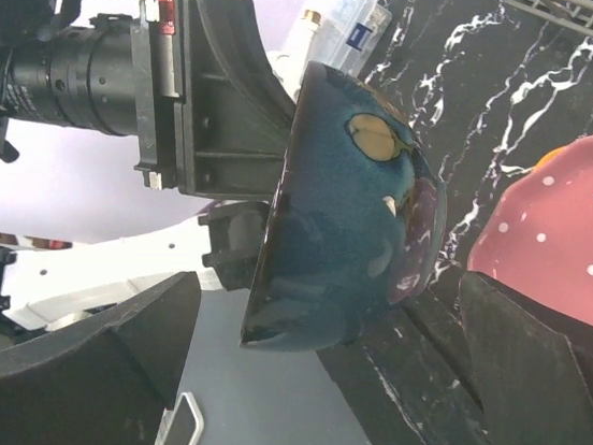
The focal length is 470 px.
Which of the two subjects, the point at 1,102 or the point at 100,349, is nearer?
the point at 100,349

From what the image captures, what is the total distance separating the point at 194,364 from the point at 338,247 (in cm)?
72.2

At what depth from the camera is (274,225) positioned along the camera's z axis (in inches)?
5.64

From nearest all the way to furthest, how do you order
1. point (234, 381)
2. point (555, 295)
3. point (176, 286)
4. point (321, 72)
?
point (176, 286), point (321, 72), point (555, 295), point (234, 381)

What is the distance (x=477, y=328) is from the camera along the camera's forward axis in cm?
12.7

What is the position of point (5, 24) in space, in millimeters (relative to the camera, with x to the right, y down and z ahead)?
(-138, -94, 231)

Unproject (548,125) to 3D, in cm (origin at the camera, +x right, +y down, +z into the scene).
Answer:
(19.7, -7.6, 34.7)

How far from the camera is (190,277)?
14.9 cm

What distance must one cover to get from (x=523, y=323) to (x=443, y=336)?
325 millimetres

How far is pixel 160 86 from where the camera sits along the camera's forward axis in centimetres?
23.1

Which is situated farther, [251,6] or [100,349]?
[251,6]

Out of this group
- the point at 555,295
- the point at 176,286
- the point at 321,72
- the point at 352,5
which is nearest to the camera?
the point at 176,286

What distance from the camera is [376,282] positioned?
161mm

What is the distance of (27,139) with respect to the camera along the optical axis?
65.0 centimetres

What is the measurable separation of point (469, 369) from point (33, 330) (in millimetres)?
408

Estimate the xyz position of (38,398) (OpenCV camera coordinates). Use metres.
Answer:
(-0.038, 0.026, 0.072)

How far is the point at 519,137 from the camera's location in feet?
1.20

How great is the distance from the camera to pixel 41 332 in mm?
472

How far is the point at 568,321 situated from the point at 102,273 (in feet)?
1.40

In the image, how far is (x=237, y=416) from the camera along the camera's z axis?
66.0 cm

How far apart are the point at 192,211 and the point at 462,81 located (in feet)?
1.68

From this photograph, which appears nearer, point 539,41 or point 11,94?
point 11,94
